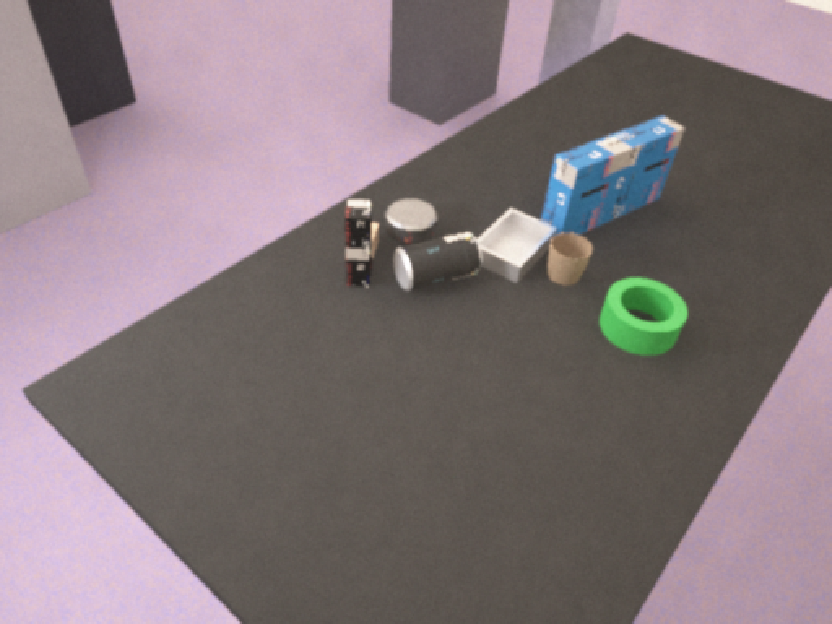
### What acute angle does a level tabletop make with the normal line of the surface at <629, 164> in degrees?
0

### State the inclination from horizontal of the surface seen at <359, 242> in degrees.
90

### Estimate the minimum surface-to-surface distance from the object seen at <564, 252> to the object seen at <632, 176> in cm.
4.6

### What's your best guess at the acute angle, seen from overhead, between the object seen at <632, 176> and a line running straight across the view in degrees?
35

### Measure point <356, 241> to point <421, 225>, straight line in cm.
16.0

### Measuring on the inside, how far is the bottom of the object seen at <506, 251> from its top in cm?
2.6

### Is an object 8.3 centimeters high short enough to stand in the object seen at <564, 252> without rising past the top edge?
No.

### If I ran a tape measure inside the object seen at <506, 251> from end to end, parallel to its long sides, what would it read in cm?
11.3

